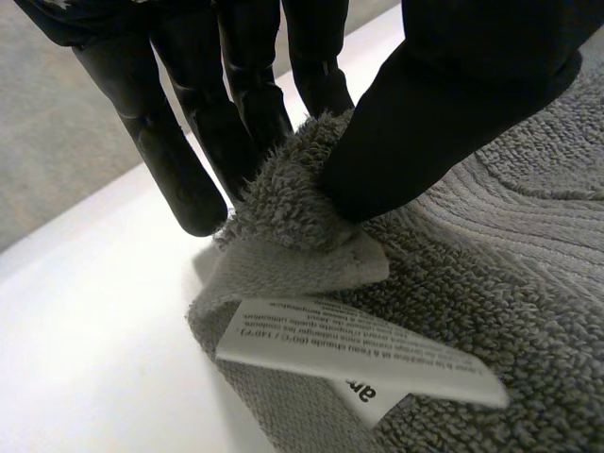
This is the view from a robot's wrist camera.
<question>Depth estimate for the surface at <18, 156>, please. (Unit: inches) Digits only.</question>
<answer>19.6</answer>
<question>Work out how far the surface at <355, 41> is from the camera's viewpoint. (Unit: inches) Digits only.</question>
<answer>22.9</answer>
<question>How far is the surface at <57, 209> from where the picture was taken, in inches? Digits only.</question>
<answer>21.2</answer>
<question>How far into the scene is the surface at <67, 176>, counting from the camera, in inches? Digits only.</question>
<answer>20.9</answer>
